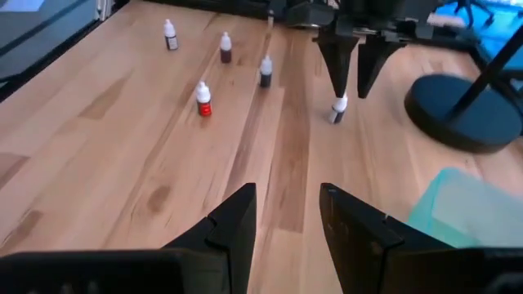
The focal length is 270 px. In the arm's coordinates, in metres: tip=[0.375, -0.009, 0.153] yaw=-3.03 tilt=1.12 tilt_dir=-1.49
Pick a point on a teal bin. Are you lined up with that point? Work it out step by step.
Teal bin: at (466, 212)
Going straight down, the gripper lands: below the image
Gap right in the image ~ 0.207 m
Gap up in the image ~ 0.079 m
Image right, in the arm's axes = (cos(yaw), sin(yaw)) = (cos(-3.03), sin(-3.03)) = (-0.994, -0.111)
Image up, in the arm's axes = (-sin(yaw), cos(yaw)) = (0.111, -0.994)
Move = gap right * image right + gap up * image up = 0.207 * (-0.994, -0.111) + 0.079 * (0.111, -0.994) = (-0.197, -0.102) m
Target = tip + move = (0.375, -0.009) + (-0.197, -0.102) = (0.178, -0.111) m
Distance to move = sqrt((-0.197)**2 + (-0.102)**2) = 0.222 m
Lined up (within 0.02 m)? 0.222 >= 0.02, so no
